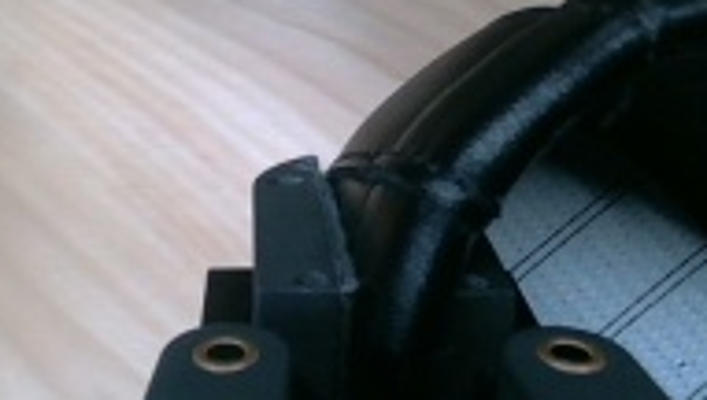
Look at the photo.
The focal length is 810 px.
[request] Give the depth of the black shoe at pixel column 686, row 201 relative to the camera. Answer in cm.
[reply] It's 16.4 centimeters away.
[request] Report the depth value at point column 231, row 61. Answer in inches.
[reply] It's roughly 10.0 inches from the lens.
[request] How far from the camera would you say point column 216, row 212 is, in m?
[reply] Point column 216, row 212 sits about 0.239 meters away.
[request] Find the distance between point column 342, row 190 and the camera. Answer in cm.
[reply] It's 9.9 centimeters away.
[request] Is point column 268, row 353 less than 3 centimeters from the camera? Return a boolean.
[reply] False
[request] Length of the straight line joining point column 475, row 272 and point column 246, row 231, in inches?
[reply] I'd say 6.1 inches.
